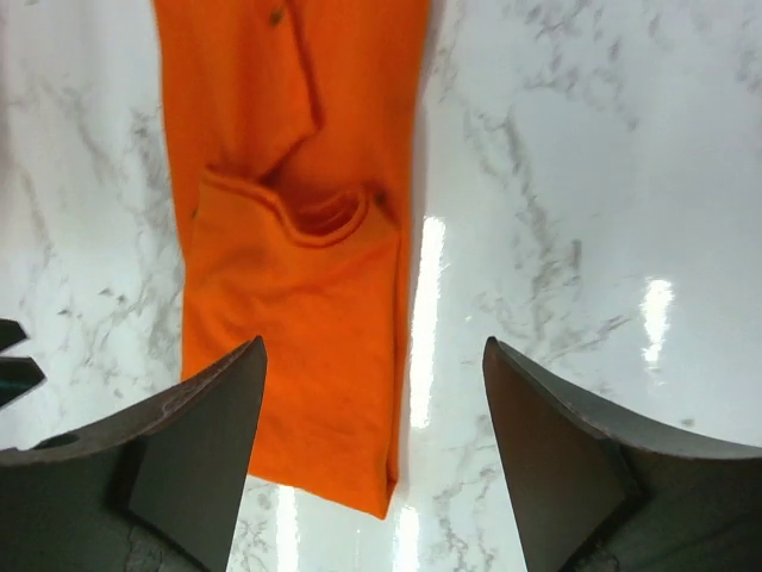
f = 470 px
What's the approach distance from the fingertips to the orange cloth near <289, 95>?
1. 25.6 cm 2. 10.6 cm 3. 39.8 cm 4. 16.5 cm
4.

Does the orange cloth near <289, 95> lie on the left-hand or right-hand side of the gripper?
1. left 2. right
1.

